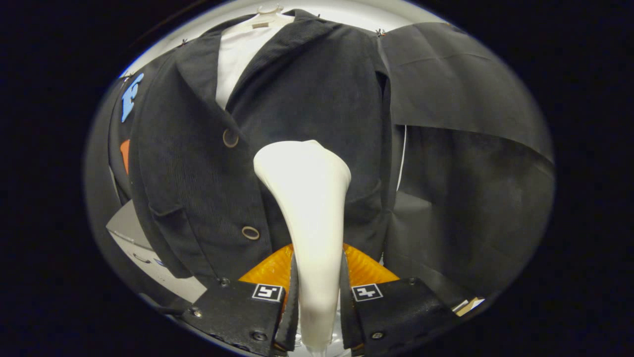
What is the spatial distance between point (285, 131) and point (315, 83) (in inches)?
3.06

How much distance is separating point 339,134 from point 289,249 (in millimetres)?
147

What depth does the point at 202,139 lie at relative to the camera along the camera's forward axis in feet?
0.43

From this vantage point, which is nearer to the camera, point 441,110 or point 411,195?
point 441,110

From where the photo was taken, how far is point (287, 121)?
6.32 inches

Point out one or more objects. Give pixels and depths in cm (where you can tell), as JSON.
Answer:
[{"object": "white garment steamer", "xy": [307, 218], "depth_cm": 11.6}, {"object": "pale hanger", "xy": [267, 16]}, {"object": "white shirt", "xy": [237, 59]}, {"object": "dark corduroy jacket", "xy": [277, 124], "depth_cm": 15.8}]

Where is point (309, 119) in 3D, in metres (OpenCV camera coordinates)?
(-0.013, -0.078, 0.166)

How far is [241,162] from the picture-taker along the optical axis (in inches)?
6.00

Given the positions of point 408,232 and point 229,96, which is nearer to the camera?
point 229,96

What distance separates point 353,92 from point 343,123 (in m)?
0.05

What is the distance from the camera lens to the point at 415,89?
18.85 inches

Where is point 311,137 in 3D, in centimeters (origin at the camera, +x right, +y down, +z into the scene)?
(-1.1, -5.4, 17.0)

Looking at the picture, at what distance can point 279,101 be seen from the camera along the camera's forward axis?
153 millimetres

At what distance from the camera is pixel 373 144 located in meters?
0.19

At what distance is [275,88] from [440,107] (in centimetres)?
59.5

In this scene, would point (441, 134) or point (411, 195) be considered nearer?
point (441, 134)

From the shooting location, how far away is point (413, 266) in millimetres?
643

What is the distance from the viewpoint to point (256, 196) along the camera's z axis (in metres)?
0.16
